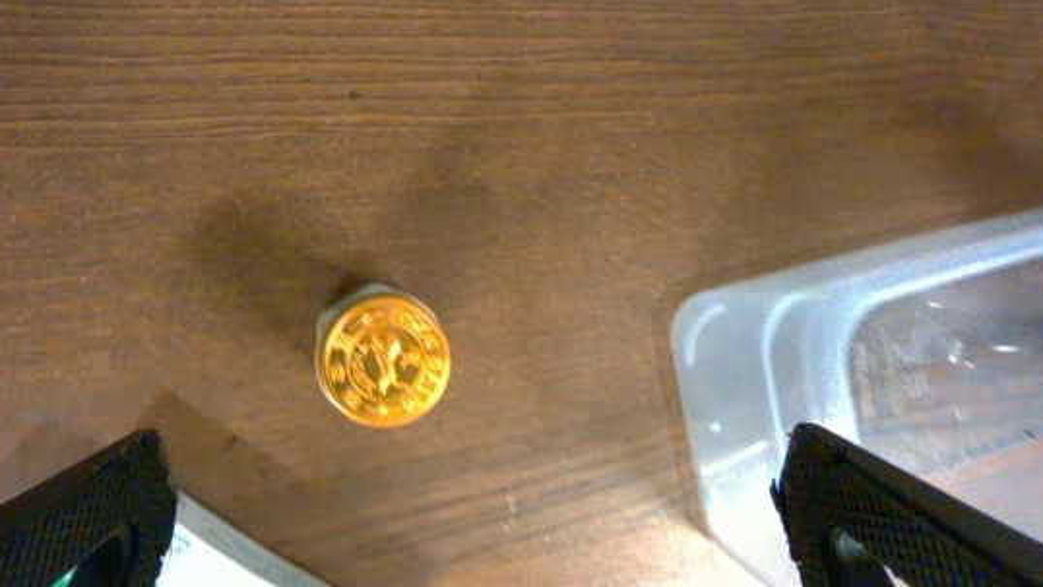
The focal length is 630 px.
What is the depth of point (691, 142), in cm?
27.5
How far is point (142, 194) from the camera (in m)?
0.223
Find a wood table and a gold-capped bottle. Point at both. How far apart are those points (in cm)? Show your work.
Wood table: pixel (444, 66), depth ≈ 25.1 cm
Gold-capped bottle: pixel (380, 361), depth ≈ 18.7 cm
Difference in the image plane ≈ 10.6 cm
Depth difference = 25.1 − 18.7 = 6.4 cm
Total distance = √(difference in the image plane² + depth difference²) = √(10.6² + 6.4²) = 12.4 cm
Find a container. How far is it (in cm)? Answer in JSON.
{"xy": [772, 345], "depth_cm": 28.0}
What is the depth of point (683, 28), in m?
0.277
